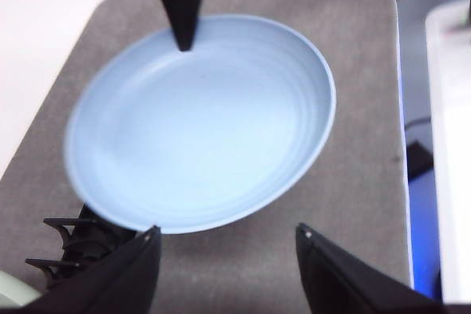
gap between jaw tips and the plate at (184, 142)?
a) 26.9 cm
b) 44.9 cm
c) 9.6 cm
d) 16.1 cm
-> d
